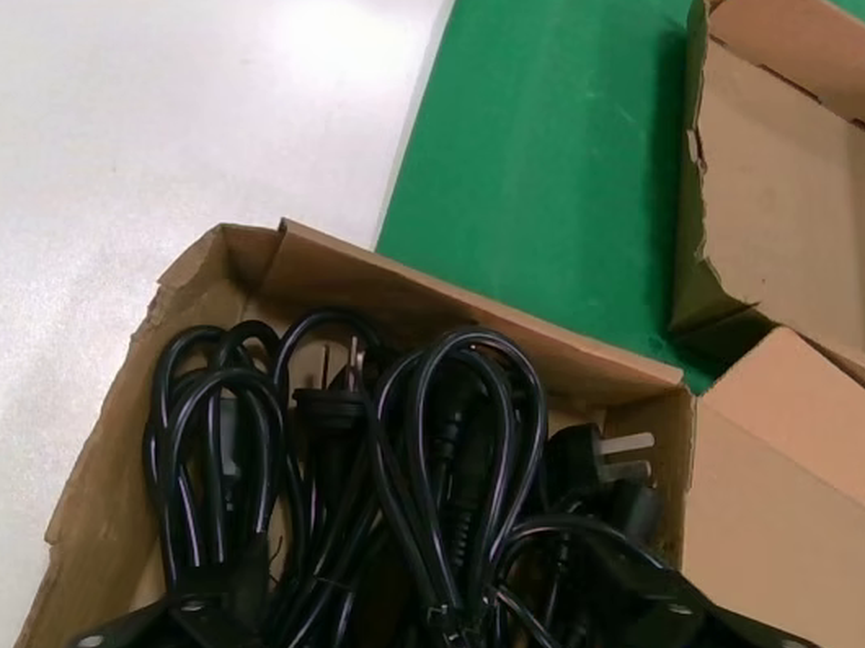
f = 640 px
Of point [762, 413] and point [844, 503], point [844, 503] is lower.
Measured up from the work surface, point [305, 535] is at 0.8 inches.
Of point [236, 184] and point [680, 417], point [680, 417] is higher.
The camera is 10.3 inches above the work surface.
